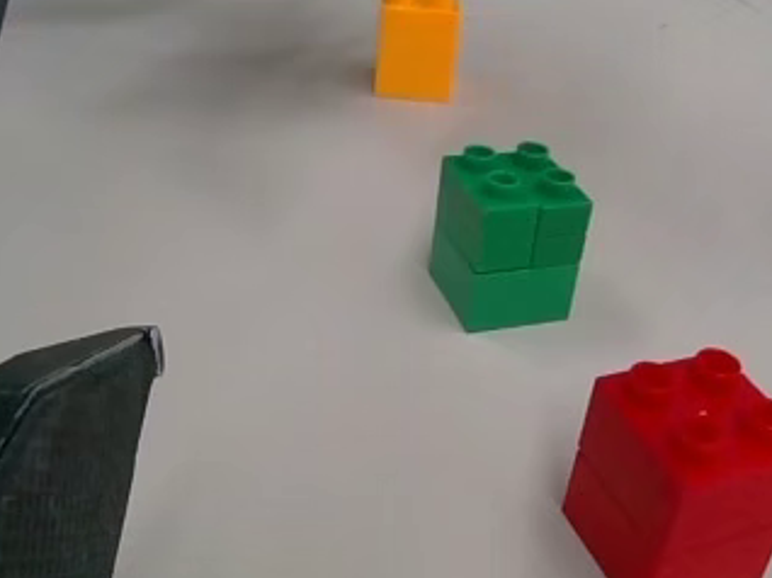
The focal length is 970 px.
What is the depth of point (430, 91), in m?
0.370
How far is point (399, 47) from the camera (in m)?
0.360
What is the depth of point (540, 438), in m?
0.224
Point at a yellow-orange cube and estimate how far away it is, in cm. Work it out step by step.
Position in the image: (418, 37)
Edges: (379, 34), (459, 41)
Apparent size = sqrt((459 - 379)^2 + (41 - 34)^2) = 80 px
Real size ≈ 3.0 cm
Depth = focal length * real size / apparent size = 970 * 3.0 / 80 = 36.4 cm
